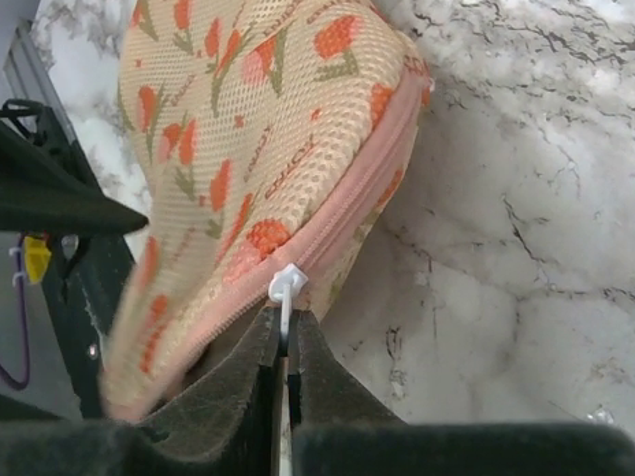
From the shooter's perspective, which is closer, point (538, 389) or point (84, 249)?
point (538, 389)

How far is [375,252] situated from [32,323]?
16.53 inches

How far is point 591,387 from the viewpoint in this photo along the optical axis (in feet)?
0.607

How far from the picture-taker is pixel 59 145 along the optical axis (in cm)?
54.0

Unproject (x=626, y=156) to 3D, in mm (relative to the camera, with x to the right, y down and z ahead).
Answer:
(97, -26, 187)

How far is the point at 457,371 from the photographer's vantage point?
8.67 inches

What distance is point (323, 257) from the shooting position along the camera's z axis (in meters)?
0.154

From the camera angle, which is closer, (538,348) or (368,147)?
(368,147)

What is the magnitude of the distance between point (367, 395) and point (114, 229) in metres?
0.103

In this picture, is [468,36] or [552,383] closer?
[552,383]

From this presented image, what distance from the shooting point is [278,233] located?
152mm

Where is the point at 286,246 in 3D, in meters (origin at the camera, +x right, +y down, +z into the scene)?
(-0.008, 0.002, 0.151)

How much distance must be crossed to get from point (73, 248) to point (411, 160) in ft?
1.118

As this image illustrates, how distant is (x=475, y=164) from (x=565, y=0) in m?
0.064

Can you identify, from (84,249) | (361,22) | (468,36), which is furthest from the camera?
(84,249)

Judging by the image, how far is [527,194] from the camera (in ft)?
0.687

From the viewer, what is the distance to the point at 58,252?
511 mm

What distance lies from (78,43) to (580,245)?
1.683 feet

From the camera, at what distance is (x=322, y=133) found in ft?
0.547

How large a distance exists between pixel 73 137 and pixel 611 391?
497 millimetres

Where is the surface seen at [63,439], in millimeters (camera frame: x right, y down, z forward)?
(-15, 12, 33)

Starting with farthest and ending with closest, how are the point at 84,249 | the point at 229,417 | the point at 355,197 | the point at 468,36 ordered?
the point at 84,249 > the point at 468,36 > the point at 355,197 > the point at 229,417

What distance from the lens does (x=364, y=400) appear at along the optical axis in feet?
0.284
